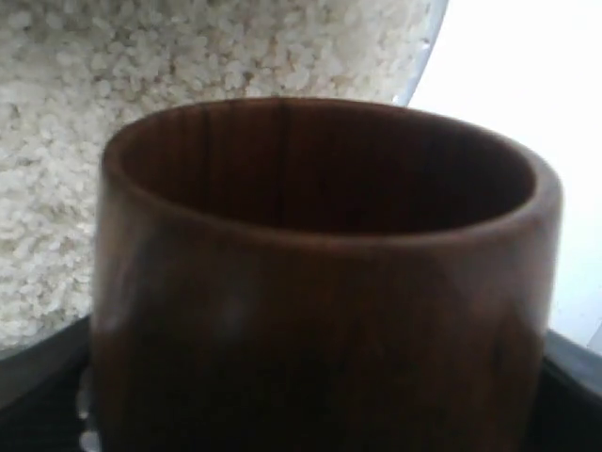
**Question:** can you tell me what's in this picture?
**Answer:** a dark brown wooden cup is seen up close in front of a clear container of what looks like rice, with a white surface on the right.

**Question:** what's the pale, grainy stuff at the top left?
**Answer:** it looks like uncooked rice.

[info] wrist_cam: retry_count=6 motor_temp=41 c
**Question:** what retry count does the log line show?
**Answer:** the retry count is 6.

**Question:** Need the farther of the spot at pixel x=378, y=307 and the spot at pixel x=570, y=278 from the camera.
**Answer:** The spot at pixel x=570, y=278.

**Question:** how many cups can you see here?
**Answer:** just one

